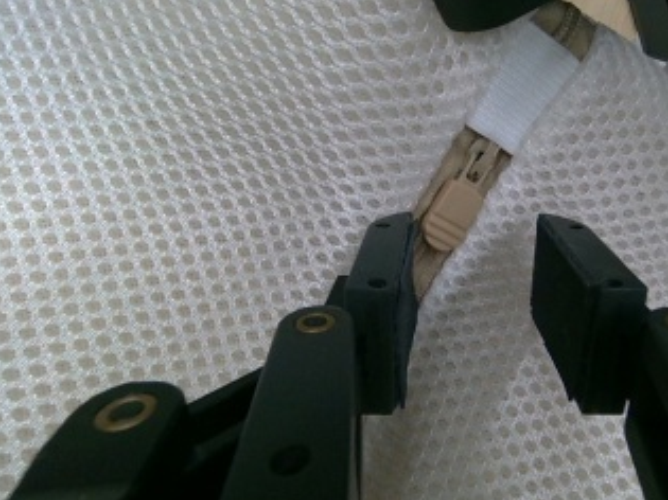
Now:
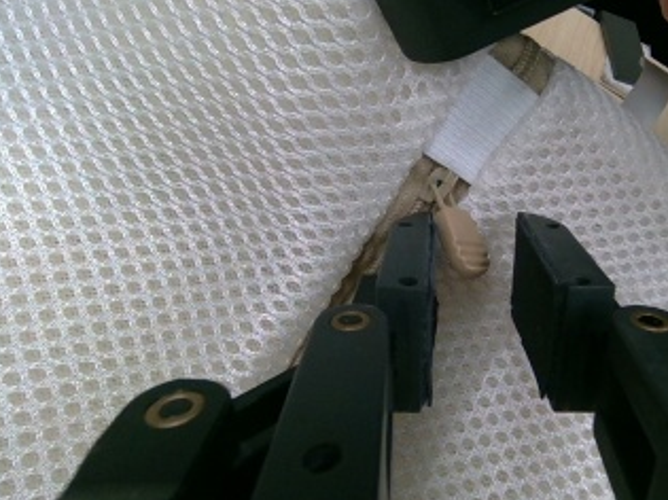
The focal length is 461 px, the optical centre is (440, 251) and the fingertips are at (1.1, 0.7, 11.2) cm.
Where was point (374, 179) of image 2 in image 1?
[417, 151]
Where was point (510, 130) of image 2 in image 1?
[551, 98]
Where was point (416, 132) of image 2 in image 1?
[459, 103]
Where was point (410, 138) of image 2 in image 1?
[452, 109]
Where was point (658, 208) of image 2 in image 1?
out of view
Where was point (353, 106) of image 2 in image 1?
[396, 78]
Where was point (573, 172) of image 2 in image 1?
[616, 139]
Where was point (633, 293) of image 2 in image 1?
out of view
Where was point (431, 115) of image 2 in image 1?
[473, 85]
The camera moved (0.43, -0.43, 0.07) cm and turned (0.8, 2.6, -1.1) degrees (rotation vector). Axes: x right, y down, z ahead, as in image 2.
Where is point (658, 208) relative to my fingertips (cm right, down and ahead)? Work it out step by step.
Same point in image 1: out of view, so can't triangulate
Estimated depth ≈ 13.6 cm
Right of the camera = (x − centre x) × depth / focal length = (658 − 440) × 13.6 / 461 = 6.4 cm
Down from the camera = (y − centre y) × depth / focal length = (208 − 251) × 13.6 / 461 = -1.3 cm
From the fingertips = (right, down, depth) − fingertips = (6.4, -1.3, 13.6) − (1.1, 0.7, 11.2) = (5.3, -2.0, 2.4) cm
Between the fingers? no
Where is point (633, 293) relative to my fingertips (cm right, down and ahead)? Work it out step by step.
Same point in image 1: out of view, so can't triangulate
Estimated depth ≈ 12.6 cm
Right of the camera = (x − centre x) × depth / focal length = (633 − 440) × 12.6 / 461 = 5.3 cm
Down from the camera = (y − centre y) × depth / focal length = (293 − 251) × 12.6 / 461 = 1.1 cm
From the fingertips = (right, down, depth) − fingertips = (5.3, 1.1, 12.6) − (1.1, 0.7, 11.2) = (4.2, 0.4, 1.4) cm
Between the fingers? maybe
